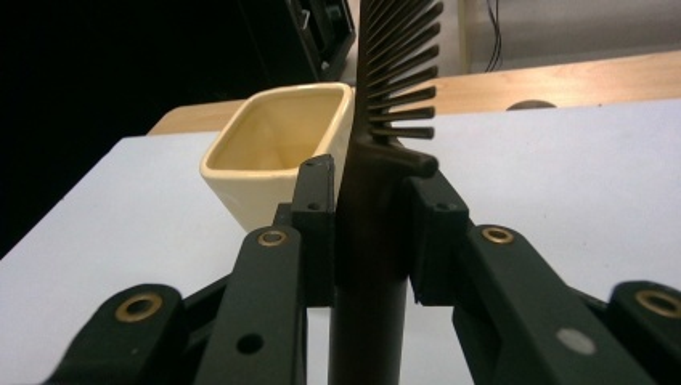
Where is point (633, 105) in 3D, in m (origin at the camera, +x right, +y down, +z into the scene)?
(0.237, -0.070, 0.280)

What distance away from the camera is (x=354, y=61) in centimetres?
187.6

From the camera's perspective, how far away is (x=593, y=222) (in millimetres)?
225

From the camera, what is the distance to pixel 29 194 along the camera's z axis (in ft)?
3.16

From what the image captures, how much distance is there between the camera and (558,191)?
0.816 ft

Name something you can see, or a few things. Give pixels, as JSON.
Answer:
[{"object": "black comb", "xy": [394, 89]}]

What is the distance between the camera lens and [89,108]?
1.10 metres

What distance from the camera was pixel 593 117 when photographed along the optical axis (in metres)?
0.28

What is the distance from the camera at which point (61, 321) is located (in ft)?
1.01

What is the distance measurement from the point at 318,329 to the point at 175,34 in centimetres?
134.6

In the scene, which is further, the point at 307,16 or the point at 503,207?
the point at 307,16

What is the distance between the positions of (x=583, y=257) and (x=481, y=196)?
77mm

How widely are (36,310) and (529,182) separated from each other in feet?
1.48

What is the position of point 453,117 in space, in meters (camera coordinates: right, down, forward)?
(0.109, -0.071, 0.335)

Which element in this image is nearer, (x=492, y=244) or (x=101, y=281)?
(x=492, y=244)

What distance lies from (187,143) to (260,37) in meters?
1.10

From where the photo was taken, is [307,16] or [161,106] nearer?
[161,106]

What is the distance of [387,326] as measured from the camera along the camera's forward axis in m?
0.09
